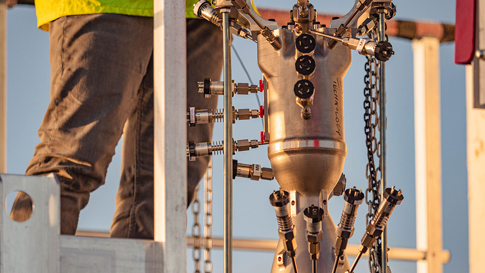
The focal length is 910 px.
(1) Tell me which of the metal chain near [196, 233] and pixel [116, 29] is more distant from the lens.
Solution: metal chain near [196, 233]
(2) How far into the scene is pixel [83, 159], counting from the camera? [centimeters] Digits only.
Solution: 147
(3) Along the viewing direction, how far away is the stainless steel rod near [326, 35]? [centimeters] Digits only.
Solution: 145
(4) How far off is pixel [329, 114] from whoever took this picture? [centimeters] Digits only.
Solution: 147
(5) How far away does pixel [199, 28] sit from the point where this was shot? [centimeters] Digits only.
Solution: 165
